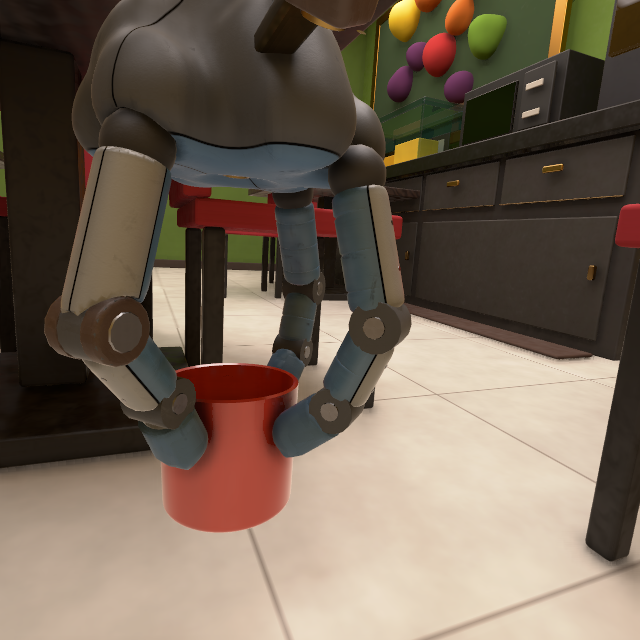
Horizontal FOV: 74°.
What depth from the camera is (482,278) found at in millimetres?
2261

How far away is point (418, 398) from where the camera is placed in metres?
1.109

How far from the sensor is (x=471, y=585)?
0.499 metres

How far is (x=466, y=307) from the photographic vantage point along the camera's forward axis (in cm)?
237.6

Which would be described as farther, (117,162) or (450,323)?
(450,323)

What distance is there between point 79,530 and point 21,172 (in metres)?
0.641

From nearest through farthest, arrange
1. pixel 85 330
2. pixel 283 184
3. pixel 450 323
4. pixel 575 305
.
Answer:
pixel 85 330, pixel 283 184, pixel 575 305, pixel 450 323

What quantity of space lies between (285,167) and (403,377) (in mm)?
1179

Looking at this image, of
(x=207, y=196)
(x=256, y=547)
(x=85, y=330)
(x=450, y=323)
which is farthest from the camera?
(x=450, y=323)

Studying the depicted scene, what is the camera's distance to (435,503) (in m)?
0.656

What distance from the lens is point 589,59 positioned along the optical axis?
1.998 m

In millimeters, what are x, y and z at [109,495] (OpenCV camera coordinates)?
(-308, 257, 625)

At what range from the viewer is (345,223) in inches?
6.52

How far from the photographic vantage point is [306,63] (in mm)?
136

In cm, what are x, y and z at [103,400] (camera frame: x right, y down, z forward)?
(-42.8, 15.9, 84.4)

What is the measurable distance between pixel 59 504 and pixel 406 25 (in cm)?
468.2

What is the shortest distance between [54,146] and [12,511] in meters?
0.631

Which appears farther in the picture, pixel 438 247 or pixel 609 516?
pixel 438 247

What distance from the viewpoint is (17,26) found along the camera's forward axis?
699mm

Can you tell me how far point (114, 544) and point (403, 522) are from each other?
381 millimetres

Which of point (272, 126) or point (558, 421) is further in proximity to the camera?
point (558, 421)

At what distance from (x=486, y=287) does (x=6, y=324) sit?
204.3 cm

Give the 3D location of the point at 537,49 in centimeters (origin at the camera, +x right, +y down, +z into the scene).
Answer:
(142.2, -176.9, 279.0)
